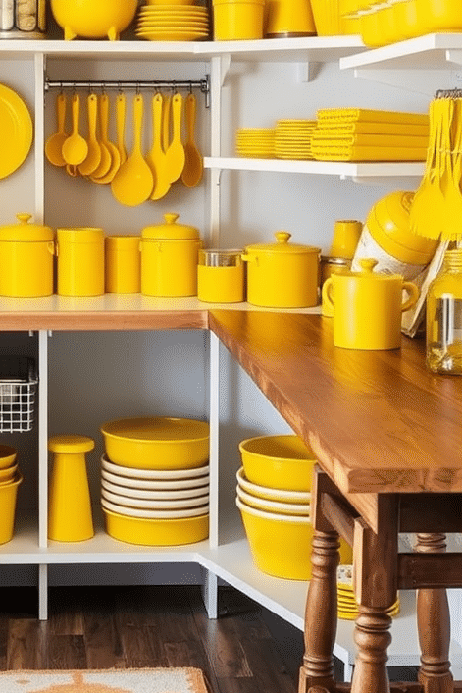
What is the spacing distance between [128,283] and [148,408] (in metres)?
0.42

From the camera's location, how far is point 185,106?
4.09m

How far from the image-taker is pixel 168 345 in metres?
4.22

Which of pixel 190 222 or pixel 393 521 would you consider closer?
pixel 393 521

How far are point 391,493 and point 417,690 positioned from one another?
3.46 feet

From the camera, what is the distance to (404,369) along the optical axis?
9.33 feet

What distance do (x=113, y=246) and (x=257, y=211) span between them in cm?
47

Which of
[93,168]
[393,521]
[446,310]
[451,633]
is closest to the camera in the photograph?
[393,521]

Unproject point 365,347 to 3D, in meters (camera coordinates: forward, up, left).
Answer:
(3.08, 0.00, -0.28)

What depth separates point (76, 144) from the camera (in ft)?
13.3

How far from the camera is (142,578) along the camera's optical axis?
4233 millimetres

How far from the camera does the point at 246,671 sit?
11.5ft

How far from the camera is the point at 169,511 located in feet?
12.6

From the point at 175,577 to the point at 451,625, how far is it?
1033 mm

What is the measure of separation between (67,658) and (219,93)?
1.60 metres

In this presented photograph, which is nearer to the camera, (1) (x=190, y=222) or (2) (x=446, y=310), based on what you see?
(2) (x=446, y=310)

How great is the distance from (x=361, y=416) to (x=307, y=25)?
1.74 meters

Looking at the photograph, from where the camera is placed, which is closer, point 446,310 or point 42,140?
point 446,310

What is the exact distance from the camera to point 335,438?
221 cm

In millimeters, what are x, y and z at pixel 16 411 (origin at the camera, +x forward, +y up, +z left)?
(4009, -183, 603)

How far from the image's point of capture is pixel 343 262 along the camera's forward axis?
387cm

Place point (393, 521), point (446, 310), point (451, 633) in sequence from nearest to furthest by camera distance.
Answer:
point (393, 521) → point (446, 310) → point (451, 633)

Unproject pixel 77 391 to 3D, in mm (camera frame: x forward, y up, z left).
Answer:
(4210, -131, 450)
